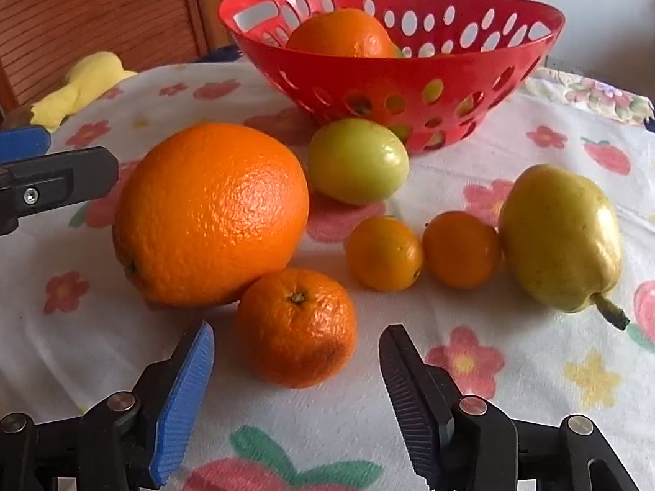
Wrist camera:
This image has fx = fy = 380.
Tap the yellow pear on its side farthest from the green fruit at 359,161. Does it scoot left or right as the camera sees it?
Left
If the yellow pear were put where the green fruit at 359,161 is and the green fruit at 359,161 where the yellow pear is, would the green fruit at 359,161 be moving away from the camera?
No
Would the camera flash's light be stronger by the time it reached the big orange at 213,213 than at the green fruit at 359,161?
Yes
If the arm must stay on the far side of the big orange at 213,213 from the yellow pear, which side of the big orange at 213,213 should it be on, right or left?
Left
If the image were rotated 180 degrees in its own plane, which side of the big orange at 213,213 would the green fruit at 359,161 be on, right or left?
Left
